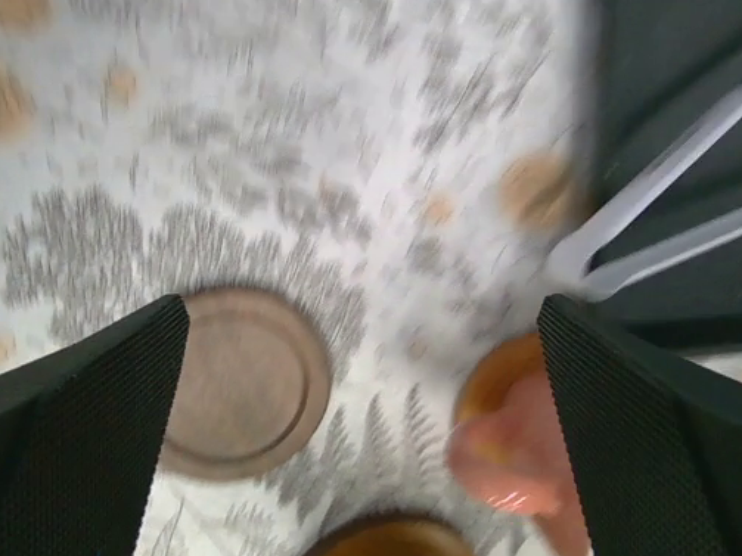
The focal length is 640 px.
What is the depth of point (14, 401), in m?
0.08
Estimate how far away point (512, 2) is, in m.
0.29
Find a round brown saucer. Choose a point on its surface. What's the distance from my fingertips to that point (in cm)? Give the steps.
Where the fingertips would meet: pixel (365, 302), depth ≈ 14.9 cm
Round brown saucer: pixel (255, 376), depth ≈ 28.2 cm
Forward = object depth - fingertip depth = 28.2 - 14.9 = 13.3 cm
Right of the fingertips ≈ -5.1 cm
Down from the fingertips ≈ 5.0 cm
Total distance = √(forward² + right² + down²) = √(13.3² + (-5.1)² + 5.0²) = 15.1 cm
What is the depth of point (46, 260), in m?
0.25
